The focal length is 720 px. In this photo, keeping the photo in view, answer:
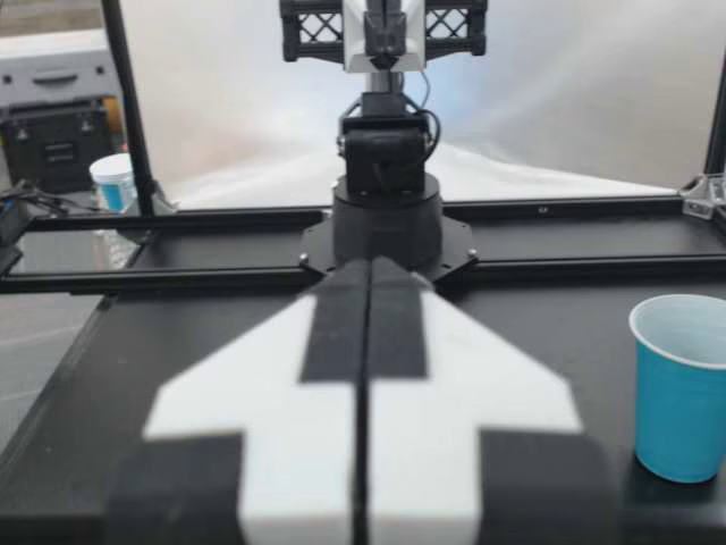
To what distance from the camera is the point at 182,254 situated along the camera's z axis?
0.898 meters

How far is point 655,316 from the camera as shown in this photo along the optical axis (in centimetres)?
54.6

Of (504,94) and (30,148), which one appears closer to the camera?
(504,94)

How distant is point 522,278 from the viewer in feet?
2.694

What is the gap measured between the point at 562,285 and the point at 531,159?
11.86 inches

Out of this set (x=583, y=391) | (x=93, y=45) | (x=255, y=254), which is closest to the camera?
(x=583, y=391)

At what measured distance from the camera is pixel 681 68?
968mm

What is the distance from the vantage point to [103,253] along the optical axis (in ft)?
2.997

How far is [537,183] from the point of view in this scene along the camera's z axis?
3.388 ft

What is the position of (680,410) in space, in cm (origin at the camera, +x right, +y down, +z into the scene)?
(22.3, 8.9, 50.1)

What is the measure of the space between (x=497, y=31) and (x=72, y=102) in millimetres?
2663

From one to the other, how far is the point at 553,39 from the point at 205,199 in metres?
0.520

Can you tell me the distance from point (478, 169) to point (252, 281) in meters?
0.406

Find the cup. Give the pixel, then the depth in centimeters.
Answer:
(681, 386), 49.1 centimeters

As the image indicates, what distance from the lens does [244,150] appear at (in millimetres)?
1019

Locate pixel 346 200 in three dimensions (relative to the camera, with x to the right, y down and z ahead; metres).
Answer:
(-0.014, -0.088, 0.766)

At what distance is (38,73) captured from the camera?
10.128ft

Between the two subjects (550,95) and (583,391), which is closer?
(583,391)
